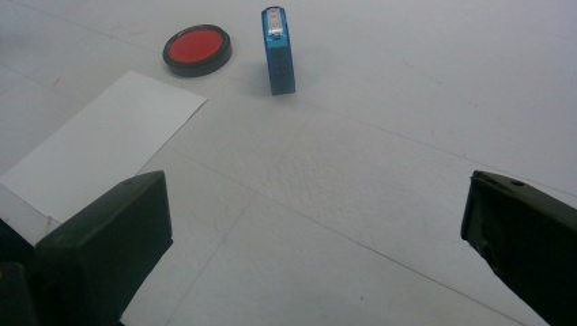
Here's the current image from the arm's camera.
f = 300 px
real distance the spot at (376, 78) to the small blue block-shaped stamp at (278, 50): 9.3 cm
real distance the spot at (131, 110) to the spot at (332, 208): 20.4 cm
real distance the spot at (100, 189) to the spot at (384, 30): 29.6 cm
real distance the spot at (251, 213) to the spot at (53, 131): 20.8 cm
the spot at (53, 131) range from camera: 26.5 cm
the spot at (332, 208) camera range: 19.5 cm
